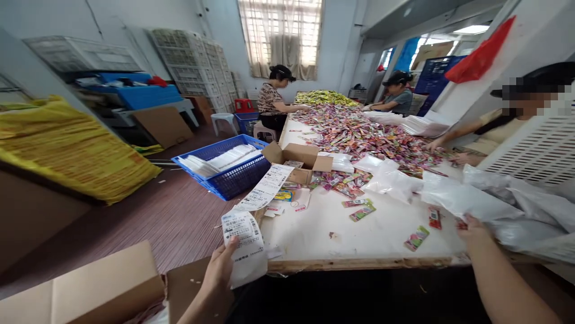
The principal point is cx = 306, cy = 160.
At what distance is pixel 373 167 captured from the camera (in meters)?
0.69

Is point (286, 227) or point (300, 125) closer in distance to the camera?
point (286, 227)

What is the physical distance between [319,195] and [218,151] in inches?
49.93

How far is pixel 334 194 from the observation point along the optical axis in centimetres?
59.0

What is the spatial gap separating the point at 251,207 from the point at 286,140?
722 millimetres

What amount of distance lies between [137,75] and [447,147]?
11.211 ft

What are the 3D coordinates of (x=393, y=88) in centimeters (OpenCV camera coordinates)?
(108.9, -120.1, 179.5)

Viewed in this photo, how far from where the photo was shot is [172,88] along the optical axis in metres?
2.07

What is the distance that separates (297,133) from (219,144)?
2.681 feet

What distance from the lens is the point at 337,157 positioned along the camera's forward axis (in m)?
0.79

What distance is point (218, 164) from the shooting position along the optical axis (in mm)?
1307

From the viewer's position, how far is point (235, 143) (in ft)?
5.00

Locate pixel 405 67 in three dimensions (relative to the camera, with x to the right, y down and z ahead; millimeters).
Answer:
(2215, -2756, 3209)

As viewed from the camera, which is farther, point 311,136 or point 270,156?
point 311,136

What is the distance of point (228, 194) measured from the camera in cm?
124.9

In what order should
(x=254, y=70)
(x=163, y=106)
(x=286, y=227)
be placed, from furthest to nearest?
(x=254, y=70) > (x=163, y=106) > (x=286, y=227)

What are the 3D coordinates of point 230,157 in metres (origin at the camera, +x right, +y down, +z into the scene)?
(-0.720, -0.036, 1.352)

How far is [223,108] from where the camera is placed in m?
3.39

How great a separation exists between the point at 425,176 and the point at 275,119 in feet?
5.00

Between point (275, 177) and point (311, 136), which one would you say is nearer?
point (275, 177)

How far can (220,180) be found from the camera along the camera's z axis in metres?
1.09

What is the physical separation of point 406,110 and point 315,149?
1803 mm

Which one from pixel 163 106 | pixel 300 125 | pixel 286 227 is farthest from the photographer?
pixel 163 106
